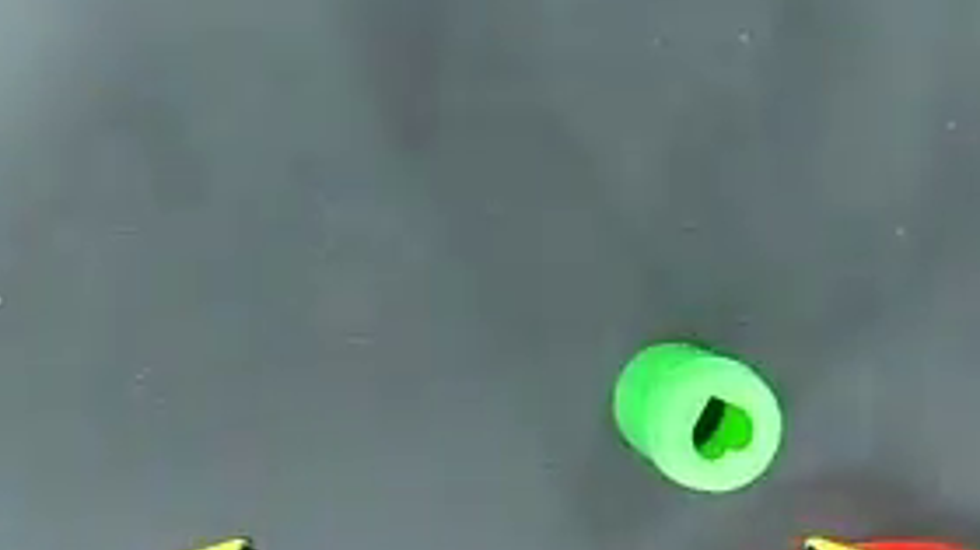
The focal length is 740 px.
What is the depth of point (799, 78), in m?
0.179
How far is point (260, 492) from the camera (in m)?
0.173
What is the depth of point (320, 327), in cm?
17.6
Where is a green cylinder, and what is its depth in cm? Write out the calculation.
Position in the image: (694, 408)
Edge pixels: (656, 463), (741, 366)
Size in the image = sqrt((741 - 656)^2 + (463 - 366)^2) = 129 px
Real size: about 2.2 cm
Distance from the camera = focal length * real size / size in the image = 740 * 2.2 / 129 = 12.6 cm
